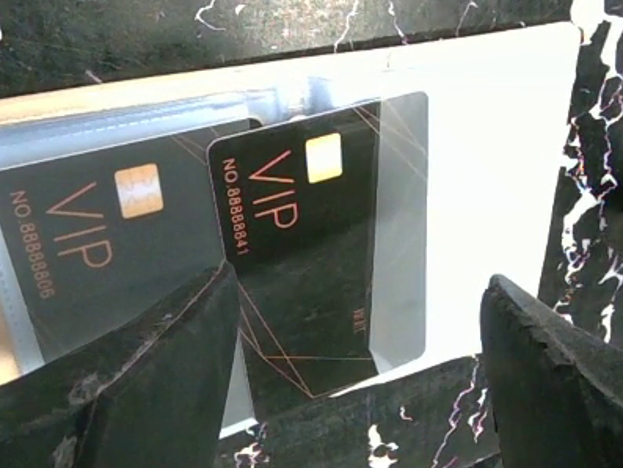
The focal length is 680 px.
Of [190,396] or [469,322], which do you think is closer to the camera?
[190,396]

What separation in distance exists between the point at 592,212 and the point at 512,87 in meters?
0.064

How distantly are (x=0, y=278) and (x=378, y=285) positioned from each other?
91 mm

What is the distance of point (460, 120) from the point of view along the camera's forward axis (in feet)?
0.564

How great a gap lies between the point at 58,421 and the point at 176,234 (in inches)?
3.19

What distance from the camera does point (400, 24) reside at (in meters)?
0.155

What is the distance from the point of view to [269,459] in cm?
21.4

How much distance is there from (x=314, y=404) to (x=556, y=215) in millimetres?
95

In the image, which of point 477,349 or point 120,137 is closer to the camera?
point 120,137

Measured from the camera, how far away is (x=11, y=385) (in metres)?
0.091

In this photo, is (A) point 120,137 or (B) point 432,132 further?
(B) point 432,132

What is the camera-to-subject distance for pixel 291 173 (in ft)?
0.508

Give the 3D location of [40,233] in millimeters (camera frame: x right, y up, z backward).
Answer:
(-54, 0, -141)

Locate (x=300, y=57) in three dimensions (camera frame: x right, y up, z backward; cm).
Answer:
(-0.2, 3.9, -15.0)

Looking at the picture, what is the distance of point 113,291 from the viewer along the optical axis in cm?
15.2

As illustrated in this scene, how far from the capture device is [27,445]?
62 mm

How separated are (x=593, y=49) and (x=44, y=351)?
0.159 metres

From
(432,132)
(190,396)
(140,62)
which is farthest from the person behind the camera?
(432,132)

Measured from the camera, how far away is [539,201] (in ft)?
0.658

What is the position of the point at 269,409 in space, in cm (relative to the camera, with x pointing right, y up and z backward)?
(-1.1, -4.8, -19.3)

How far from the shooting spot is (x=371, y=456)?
0.768 ft

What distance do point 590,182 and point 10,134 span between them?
0.163 meters

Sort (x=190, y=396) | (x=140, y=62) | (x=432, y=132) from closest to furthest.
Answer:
(x=190, y=396), (x=140, y=62), (x=432, y=132)
